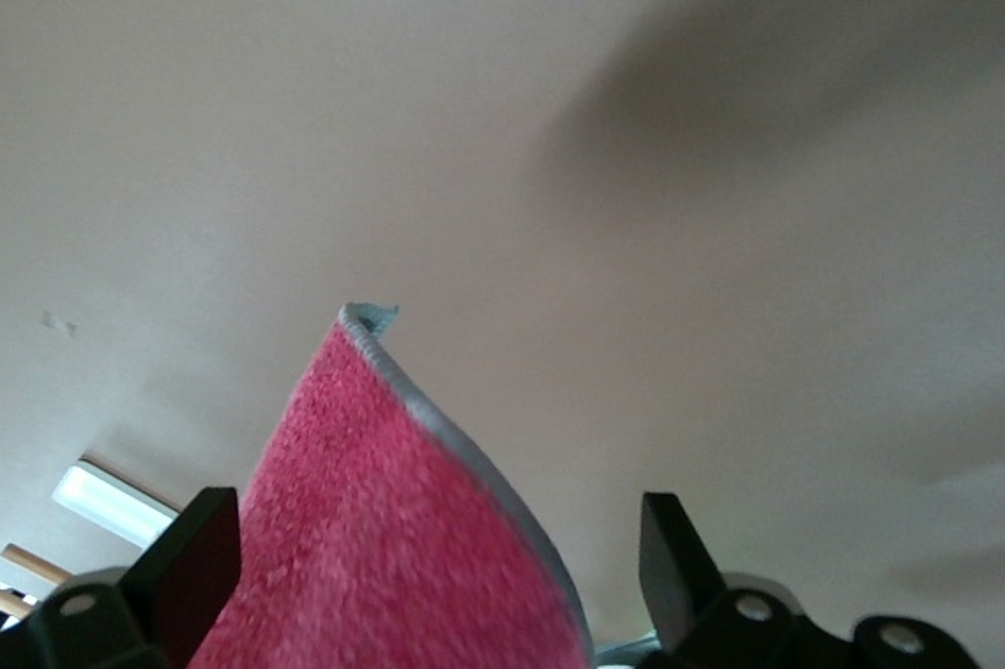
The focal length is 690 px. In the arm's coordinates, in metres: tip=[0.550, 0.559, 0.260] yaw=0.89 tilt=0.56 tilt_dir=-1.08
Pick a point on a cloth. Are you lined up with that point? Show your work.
Cloth: pixel (364, 535)
Going straight down, the gripper lands at: (446, 505)
Error right in the image ≈ -0.020 m
Error up in the image ≈ -0.009 m
Image right, in the arm's axes = (cos(yaw), sin(yaw)) = (cos(0.89), sin(0.89)) = (0.629, 0.777)
Image up, in the arm's axes = (-sin(yaw), cos(yaw)) = (-0.777, 0.629)
Move = error right × image right + error up × image up = -0.020 × (0.629, 0.777) + (-0.009) × (-0.777, 0.629) = (-0.006, -0.021) m
Target = tip + move = (0.550, 0.559) + (-0.006, -0.021) = (0.544, 0.538) m
Distance to move = √((-0.006)² + (-0.021)²) = 0.022 m
Lined up (within 0.02 m)? 0.022 ≥ 0.02, so no
